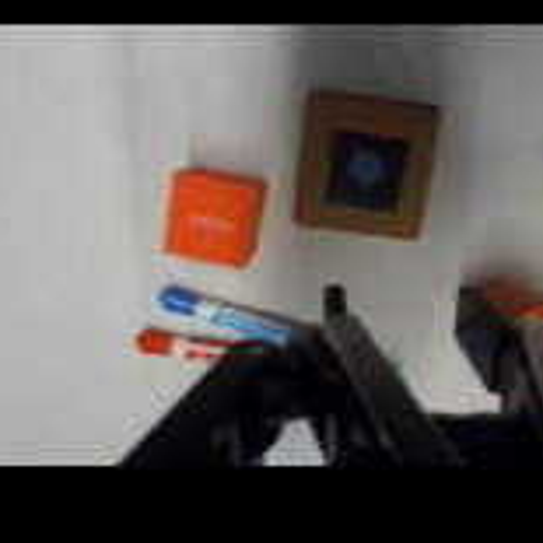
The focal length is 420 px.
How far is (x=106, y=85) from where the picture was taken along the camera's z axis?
12.57 inches

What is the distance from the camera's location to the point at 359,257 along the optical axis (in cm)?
33.3

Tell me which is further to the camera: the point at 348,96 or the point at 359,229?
the point at 359,229

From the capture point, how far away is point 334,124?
27.3cm

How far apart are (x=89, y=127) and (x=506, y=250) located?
33.4 centimetres

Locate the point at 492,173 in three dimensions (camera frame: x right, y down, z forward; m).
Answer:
(0.168, -0.075, 0.304)

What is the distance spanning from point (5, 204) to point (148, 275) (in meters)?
0.121

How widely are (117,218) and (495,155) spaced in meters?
0.296

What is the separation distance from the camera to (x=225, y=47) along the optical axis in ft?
0.991

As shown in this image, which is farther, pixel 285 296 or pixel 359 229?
pixel 285 296

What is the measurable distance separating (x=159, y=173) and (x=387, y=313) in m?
0.212

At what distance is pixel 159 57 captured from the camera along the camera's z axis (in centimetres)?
30.9

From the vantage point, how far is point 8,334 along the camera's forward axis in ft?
1.265

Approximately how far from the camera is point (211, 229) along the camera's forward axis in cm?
28.8

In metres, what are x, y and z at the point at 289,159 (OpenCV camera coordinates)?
(0.014, -0.085, 0.319)

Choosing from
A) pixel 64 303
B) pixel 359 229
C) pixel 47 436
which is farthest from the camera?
pixel 47 436

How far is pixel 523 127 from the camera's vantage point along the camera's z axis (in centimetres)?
29.2

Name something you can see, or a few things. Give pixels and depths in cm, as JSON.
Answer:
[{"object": "blue marker", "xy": [225, 313], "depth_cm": 34.6}, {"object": "orange cube", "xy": [215, 215], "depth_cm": 28.5}, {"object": "block", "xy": [369, 166], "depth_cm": 27.8}, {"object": "red marker", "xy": [180, 345], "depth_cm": 35.8}]
